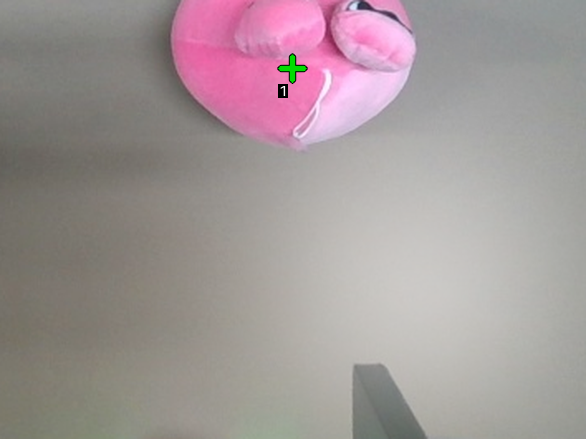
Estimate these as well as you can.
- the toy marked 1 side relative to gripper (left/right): Right
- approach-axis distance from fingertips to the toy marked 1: 284 millimeters
